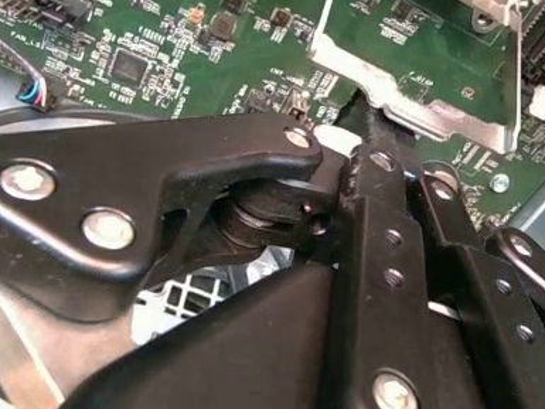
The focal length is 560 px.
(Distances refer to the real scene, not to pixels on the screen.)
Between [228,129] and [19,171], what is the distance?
0.04 metres

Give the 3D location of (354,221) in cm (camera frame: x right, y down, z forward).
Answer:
(1.4, 0.3, 9.4)

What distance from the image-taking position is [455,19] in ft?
0.59

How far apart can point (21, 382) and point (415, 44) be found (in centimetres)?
15.9

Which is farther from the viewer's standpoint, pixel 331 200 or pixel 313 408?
pixel 331 200

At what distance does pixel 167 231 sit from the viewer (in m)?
0.10

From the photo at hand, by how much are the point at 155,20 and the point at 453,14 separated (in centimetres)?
10.1

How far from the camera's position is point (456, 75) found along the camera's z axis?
0.19 m

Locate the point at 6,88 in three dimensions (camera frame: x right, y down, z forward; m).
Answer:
(-0.102, -0.045, 0.224)

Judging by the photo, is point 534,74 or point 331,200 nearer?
point 331,200

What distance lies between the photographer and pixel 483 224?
9.04 inches

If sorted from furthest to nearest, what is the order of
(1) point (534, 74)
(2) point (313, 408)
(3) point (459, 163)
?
(3) point (459, 163)
(1) point (534, 74)
(2) point (313, 408)

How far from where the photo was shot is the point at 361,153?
125 mm

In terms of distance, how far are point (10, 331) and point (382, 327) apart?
44mm

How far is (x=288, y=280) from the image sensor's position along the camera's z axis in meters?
0.08

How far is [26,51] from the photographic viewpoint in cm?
20.0

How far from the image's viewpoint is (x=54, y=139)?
8.2 cm

